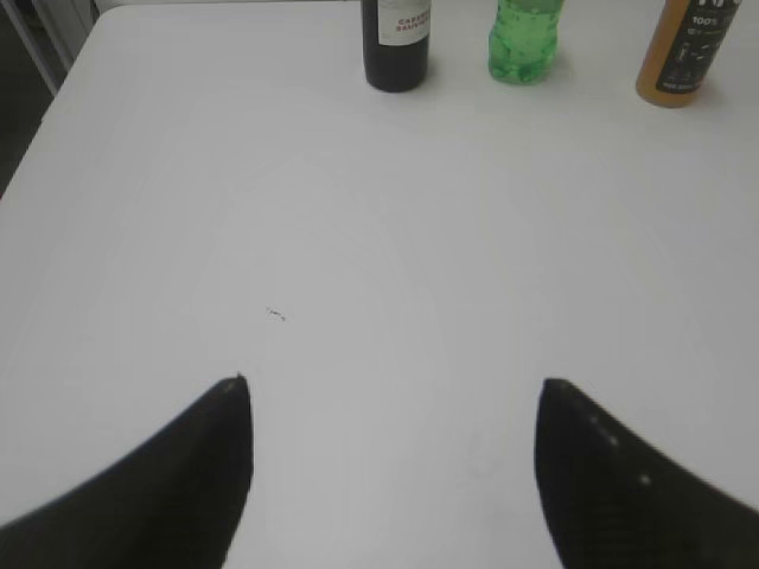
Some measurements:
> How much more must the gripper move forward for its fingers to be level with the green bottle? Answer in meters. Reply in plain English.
Roughly 0.427 metres.
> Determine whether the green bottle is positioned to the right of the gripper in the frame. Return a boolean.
True
